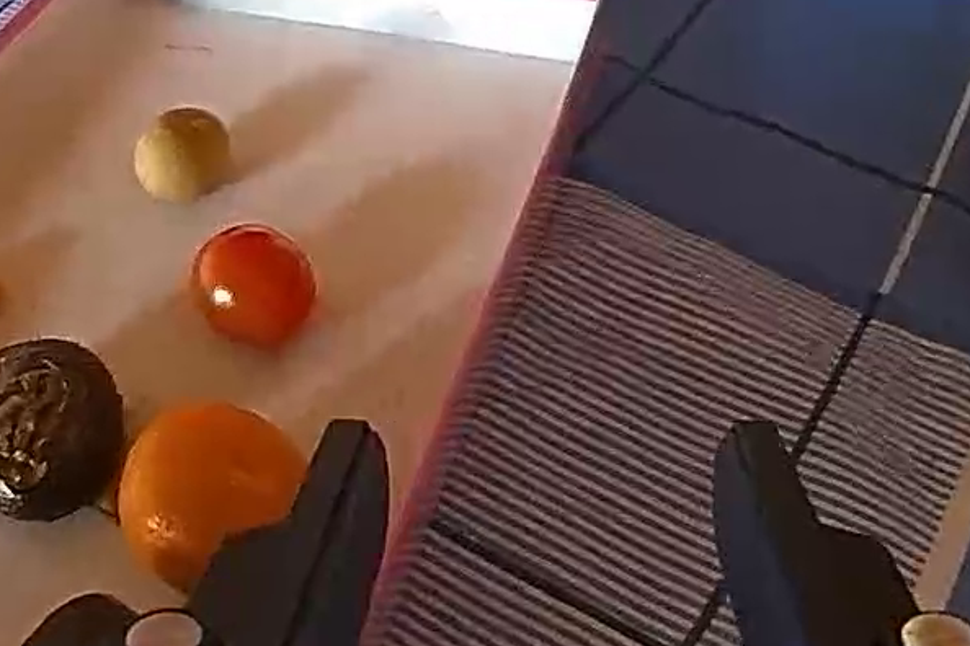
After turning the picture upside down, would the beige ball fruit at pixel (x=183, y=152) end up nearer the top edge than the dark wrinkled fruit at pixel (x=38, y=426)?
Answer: no
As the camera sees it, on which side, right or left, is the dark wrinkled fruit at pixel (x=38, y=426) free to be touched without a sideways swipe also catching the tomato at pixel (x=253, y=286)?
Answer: left
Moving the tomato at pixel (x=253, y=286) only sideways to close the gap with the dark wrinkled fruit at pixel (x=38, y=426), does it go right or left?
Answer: left
